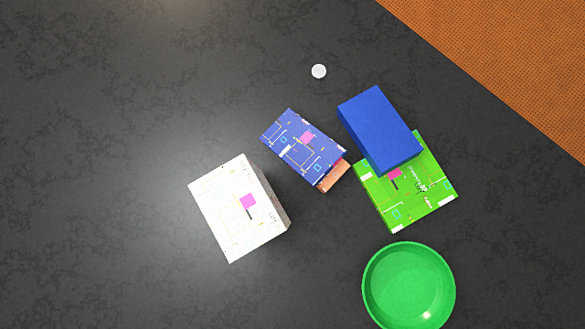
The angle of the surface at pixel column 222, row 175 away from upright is 90 deg.
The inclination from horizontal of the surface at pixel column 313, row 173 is 26 deg.
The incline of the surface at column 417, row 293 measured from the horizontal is 0 deg.
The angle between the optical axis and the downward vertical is 8 deg.
